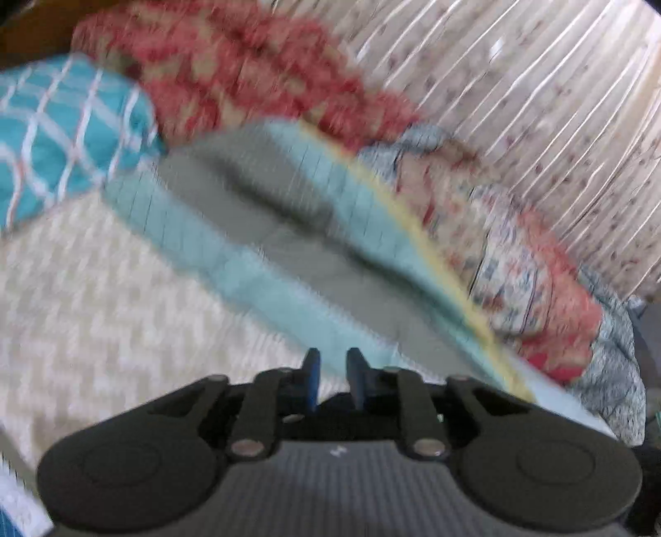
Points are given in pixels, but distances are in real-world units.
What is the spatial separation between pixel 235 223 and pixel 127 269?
0.609 ft

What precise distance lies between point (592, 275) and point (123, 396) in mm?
1146

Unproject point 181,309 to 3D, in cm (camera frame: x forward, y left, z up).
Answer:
(30.8, 17.3, -2.9)

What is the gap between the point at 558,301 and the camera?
51.5 centimetres

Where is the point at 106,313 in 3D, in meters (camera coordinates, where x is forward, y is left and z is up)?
(0.255, 0.243, -0.032)

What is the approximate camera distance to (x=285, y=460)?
5.5 cm

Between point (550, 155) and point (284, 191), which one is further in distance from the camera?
point (550, 155)

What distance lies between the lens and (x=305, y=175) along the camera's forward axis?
51.2cm

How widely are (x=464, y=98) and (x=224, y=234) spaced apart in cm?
96.6

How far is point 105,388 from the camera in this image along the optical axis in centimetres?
20.8

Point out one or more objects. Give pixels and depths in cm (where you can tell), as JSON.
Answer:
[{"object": "teal checked cloth", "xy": [62, 136]}, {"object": "yellow hem", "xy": [417, 231], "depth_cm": 51.1}, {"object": "red blanket", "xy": [231, 70], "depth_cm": 48.9}, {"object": "pants", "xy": [289, 231], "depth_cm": 49.0}, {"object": "pale blue cloth", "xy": [215, 256], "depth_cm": 38.2}, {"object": "cream bedspread", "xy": [103, 289], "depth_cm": 26.9}]

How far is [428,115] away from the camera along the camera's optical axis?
957 mm

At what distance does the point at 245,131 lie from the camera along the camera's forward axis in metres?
0.510

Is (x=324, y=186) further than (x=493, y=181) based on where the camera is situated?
No

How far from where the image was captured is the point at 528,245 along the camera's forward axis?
0.594 m

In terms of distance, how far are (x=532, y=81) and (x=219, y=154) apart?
106.2 cm

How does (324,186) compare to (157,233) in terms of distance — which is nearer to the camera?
(157,233)

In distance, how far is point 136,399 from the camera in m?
0.218
